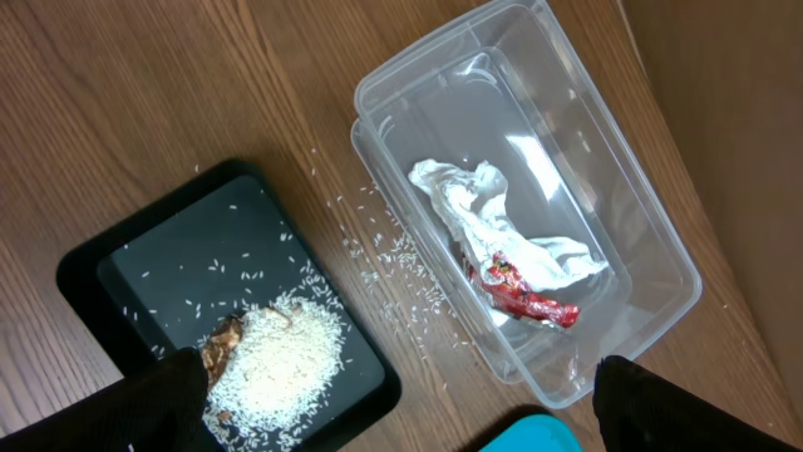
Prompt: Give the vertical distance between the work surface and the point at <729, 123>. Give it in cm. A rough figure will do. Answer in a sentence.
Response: It's 6 cm up.

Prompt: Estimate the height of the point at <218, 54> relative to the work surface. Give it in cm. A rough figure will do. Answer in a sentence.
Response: Its height is 0 cm.

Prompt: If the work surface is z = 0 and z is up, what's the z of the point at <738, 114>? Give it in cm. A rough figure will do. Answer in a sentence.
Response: It's 7 cm up.

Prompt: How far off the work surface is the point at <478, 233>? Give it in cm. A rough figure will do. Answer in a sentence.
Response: Its height is 6 cm.

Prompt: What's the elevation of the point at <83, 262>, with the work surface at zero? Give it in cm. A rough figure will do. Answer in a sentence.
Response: It's 2 cm up.

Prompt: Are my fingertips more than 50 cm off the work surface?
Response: no

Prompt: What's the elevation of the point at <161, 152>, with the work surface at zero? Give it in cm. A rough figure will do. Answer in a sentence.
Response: Its height is 0 cm.

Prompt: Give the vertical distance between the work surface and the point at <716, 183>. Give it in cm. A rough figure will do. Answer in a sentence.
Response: Its height is 2 cm.

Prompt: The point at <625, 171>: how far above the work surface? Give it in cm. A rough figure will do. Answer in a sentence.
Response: It's 9 cm up.

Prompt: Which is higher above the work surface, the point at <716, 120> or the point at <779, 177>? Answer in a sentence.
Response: It's the point at <779, 177>.

